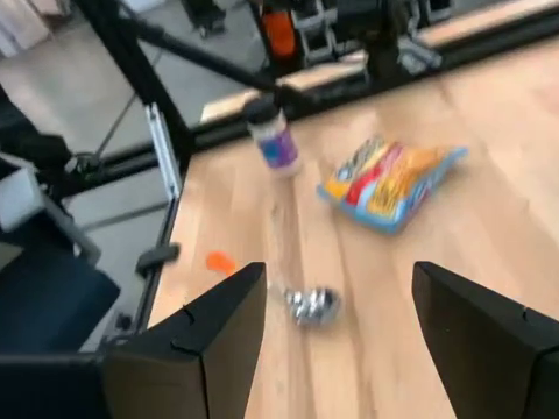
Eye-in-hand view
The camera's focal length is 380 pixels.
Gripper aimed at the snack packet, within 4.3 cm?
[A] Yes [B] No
[B] No
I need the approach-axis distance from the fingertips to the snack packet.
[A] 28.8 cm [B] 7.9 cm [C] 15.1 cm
[A] 28.8 cm
